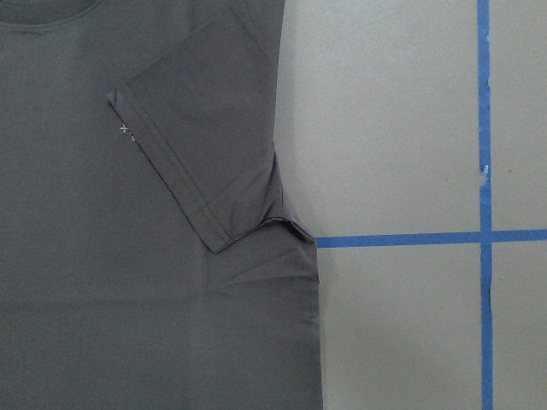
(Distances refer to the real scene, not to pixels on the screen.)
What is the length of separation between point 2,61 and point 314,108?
290mm

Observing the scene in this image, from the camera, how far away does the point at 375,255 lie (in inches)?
13.99

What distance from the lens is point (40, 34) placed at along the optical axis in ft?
1.181

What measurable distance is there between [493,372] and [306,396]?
0.557 ft

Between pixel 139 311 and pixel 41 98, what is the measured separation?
216 mm

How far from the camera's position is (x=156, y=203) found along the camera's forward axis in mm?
362

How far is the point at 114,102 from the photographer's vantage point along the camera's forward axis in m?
0.359

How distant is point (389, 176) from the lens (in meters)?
0.352

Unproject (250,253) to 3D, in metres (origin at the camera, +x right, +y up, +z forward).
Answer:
(-0.022, -0.045, 0.359)

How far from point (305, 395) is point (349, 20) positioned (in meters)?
0.340

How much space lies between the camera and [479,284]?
35.1cm

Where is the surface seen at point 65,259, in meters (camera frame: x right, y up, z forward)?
(-0.194, -0.052, 0.367)

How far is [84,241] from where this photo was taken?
0.365m

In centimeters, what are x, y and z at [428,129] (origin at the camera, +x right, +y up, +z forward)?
(13.6, 6.6, 34.9)

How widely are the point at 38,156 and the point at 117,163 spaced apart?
0.074m

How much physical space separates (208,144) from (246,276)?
0.124m

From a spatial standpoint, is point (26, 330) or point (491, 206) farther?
point (26, 330)

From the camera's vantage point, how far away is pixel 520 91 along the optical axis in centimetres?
34.3

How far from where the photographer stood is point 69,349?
1.213 ft
